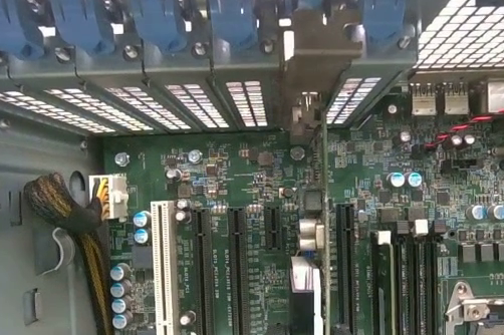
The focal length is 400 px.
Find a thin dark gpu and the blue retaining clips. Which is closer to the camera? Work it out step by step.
Thin dark gpu: at (309, 302), depth ≈ 15.1 cm
Blue retaining clips: at (160, 11), depth ≈ 10.2 cm
Comparison: 10.2 < 15.1
Answer: blue retaining clips
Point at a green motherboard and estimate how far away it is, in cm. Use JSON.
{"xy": [240, 160], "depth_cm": 22.5}
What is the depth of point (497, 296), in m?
0.228
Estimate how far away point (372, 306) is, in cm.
22.7
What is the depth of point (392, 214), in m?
0.224
